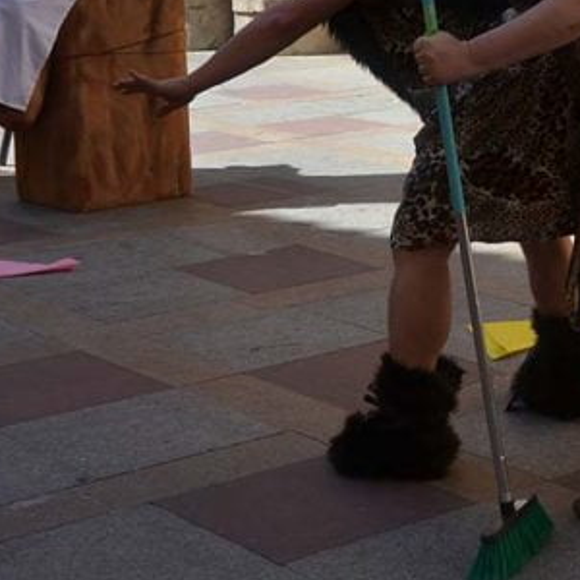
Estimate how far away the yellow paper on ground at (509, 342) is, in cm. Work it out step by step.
Opposite edges: (484, 339), (534, 339)
True span: about 13.1 cm
Span in the image = 534 - 484 = 50 px
Focal length: about 1890 px
Depth = focal length * true span / span in the image = 1890 * 13.1 / 50 = 495.2 cm
